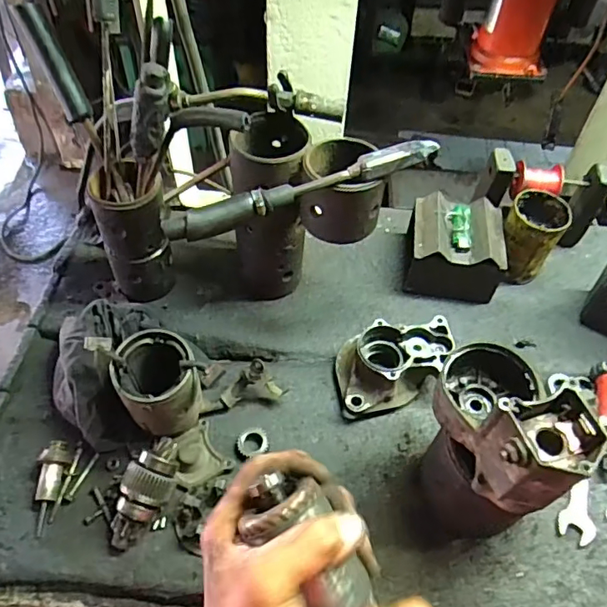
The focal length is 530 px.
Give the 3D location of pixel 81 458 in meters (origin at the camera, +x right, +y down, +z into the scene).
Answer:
(-0.248, 0.173, 0.592)

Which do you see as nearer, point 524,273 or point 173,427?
point 173,427

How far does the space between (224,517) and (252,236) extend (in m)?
0.393

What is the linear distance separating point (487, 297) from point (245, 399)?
36.4 cm

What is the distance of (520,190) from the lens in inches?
28.42

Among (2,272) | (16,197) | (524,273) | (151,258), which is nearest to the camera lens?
(151,258)

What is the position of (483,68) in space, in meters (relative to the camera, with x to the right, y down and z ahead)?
(0.300, -0.391, 0.885)

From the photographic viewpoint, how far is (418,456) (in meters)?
0.605

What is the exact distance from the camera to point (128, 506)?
534 mm

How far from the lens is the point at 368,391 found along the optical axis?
623 mm

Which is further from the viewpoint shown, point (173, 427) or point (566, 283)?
point (566, 283)

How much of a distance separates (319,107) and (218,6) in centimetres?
198.5

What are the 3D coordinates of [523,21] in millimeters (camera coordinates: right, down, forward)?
(357, -459, 862)

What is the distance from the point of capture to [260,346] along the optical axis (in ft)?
2.263

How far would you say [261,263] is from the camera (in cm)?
68.4

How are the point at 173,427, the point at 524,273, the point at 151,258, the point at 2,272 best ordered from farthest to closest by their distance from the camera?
the point at 2,272 > the point at 524,273 > the point at 151,258 > the point at 173,427

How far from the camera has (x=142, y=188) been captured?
0.581m

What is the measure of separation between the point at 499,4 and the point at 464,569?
32.03 inches

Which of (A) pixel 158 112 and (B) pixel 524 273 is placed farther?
(B) pixel 524 273

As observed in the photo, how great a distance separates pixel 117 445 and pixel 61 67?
0.414 meters

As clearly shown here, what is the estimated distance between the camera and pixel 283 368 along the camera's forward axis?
67.5cm

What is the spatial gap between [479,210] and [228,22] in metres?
1.967

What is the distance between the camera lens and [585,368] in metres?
0.685
